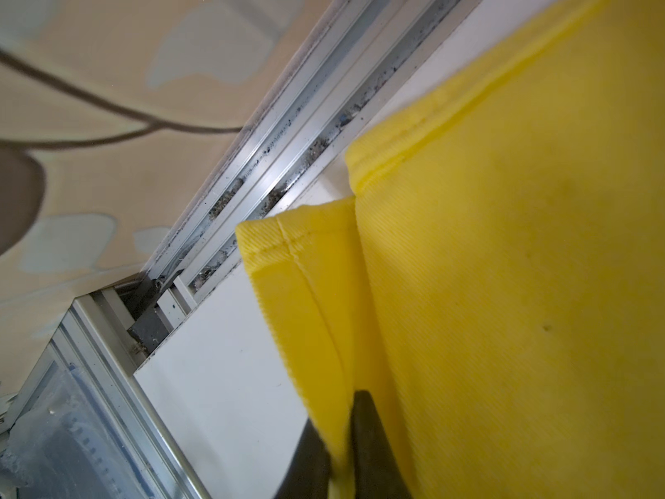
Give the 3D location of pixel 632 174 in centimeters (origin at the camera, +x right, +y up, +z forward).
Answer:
(9.2, 2.1, 8.2)

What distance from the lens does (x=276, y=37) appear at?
0.158 m

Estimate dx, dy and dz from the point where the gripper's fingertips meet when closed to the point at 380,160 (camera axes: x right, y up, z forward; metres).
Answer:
(0.017, 0.085, 0.020)

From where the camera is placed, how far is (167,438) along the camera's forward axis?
9.37 inches

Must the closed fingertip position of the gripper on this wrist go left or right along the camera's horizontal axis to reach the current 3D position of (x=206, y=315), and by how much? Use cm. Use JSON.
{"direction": "left", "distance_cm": 8.8}

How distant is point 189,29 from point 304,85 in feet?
0.243

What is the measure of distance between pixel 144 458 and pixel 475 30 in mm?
365

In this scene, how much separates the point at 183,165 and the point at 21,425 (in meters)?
0.373

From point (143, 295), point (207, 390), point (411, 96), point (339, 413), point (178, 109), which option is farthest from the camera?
point (143, 295)

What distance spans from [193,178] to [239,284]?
0.304ft

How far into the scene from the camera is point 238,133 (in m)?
0.206

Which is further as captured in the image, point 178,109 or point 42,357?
point 42,357

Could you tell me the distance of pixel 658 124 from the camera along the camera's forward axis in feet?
0.258

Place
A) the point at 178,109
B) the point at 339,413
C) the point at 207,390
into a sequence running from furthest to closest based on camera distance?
the point at 207,390
the point at 178,109
the point at 339,413

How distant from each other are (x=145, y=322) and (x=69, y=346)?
82 mm

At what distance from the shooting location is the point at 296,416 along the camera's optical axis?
0.176 metres

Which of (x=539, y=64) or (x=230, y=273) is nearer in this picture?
(x=539, y=64)

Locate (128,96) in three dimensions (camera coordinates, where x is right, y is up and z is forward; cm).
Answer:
(-9.4, 6.6, 13.2)

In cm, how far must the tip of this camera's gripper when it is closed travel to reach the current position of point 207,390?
15.4

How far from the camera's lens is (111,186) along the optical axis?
0.556ft

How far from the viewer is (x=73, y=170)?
146 mm

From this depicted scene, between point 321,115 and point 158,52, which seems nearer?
point 158,52

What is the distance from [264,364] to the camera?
0.587ft

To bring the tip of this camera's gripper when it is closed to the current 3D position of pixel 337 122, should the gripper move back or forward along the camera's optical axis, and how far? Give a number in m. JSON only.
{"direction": "forward", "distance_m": 0.061}

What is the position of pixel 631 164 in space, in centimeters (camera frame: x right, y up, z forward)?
(9.2, 2.4, 8.1)

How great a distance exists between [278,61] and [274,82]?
0.046 feet

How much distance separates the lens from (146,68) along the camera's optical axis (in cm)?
12.7
